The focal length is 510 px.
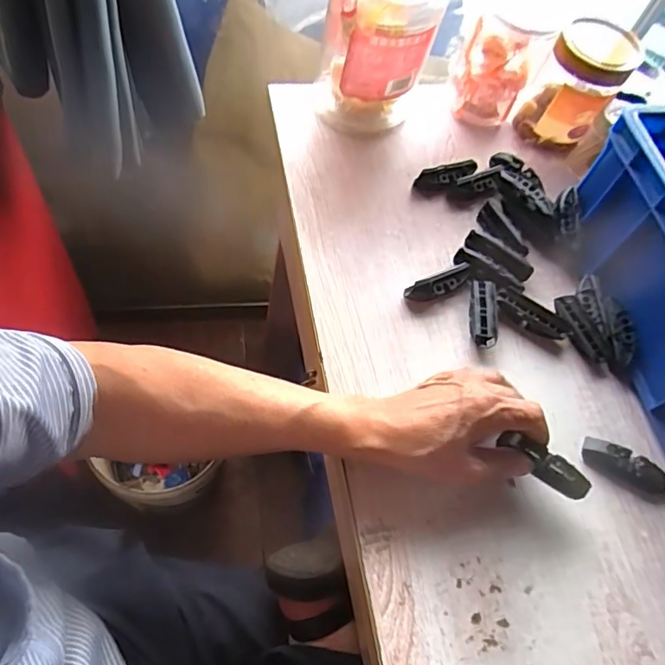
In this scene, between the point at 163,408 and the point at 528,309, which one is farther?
the point at 528,309

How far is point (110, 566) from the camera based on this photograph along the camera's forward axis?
1.481 ft

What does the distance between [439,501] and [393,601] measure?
3.32 inches

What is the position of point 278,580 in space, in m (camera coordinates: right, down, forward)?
(-0.054, 0.247, 0.484)

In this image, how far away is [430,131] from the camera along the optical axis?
63.5 centimetres

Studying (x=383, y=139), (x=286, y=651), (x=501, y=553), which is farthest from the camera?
(x=383, y=139)

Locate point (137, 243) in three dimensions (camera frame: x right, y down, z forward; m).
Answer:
(-0.486, -0.219, 1.259)

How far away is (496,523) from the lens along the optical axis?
0.406m

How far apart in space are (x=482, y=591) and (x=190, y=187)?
3.391 ft

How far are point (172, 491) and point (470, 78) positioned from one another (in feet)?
2.493

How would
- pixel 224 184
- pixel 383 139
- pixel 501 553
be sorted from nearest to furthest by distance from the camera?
1. pixel 501 553
2. pixel 383 139
3. pixel 224 184

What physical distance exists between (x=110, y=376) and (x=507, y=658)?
0.345 metres

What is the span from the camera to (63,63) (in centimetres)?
65.1

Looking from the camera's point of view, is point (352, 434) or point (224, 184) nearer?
point (352, 434)

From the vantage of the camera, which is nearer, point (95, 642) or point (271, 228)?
point (95, 642)

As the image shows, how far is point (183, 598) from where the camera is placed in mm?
466

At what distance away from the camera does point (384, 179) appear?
0.581 metres

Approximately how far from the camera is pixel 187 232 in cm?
122.8

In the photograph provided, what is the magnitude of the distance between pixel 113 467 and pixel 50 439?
793mm

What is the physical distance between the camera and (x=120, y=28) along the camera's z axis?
62.6 cm

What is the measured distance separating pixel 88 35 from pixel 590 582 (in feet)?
2.508

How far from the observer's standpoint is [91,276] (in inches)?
50.47

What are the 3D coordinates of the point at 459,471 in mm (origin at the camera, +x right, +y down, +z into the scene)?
(91, 102, 376)
